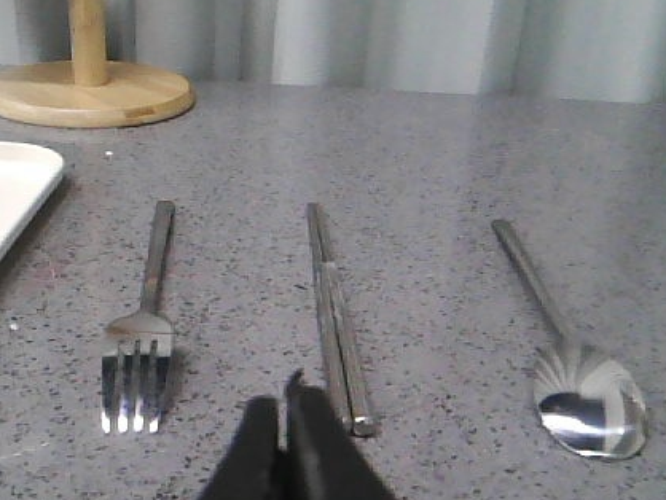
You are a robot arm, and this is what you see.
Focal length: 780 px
### From the camera's viewpoint, is the spot at (37, 347) closer in than the spot at (630, 333)? True or false?
True.

### Looking at this photo, what's the depth of the spot at (37, 56), in mm? Digits only.
642

### Depth reading at the spot at (649, 217), in mm? Digits only.
451

### The spot at (43, 35) closer than the spot at (26, 457)? True or false?
False.

### How far away does the spot at (631, 210) sit from the point where this was shot, in mm? Digits only.
456

